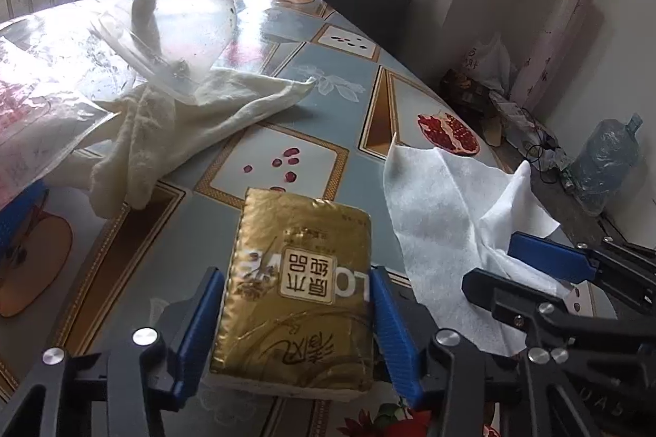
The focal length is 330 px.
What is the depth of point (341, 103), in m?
0.228
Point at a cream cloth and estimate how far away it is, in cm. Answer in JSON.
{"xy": [186, 112], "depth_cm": 17.2}
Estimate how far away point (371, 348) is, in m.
0.097
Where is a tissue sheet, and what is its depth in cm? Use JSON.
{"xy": [444, 201], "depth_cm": 18.1}
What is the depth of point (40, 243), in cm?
12.2
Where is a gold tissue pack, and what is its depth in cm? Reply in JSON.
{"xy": [291, 296], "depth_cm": 9.9}
